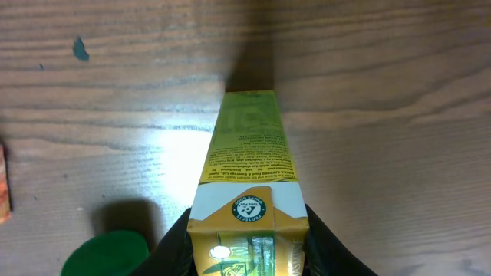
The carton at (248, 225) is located 1 inch from the end effector's fingertips.
